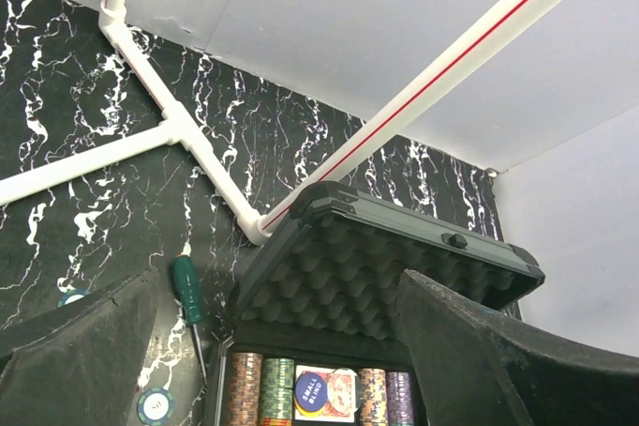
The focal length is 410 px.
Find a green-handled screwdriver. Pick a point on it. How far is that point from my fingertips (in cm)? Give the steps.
Where the fingertips would meet: pixel (276, 277), depth ≈ 14.9 cm
Green-handled screwdriver: pixel (184, 274), depth ≈ 50.0 cm
Ahead = object depth - fingertip depth = 50.0 - 14.9 = 35.1 cm
Right of the fingertips ≈ -12.0 cm
Down from the fingertips ≈ 3.8 cm
Total distance = √(ahead² + right² + down²) = √(35.1² + (-12.0)² + 3.8²) = 37.3 cm
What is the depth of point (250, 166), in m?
0.64
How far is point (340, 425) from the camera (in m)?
0.53
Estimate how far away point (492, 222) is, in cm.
91.7
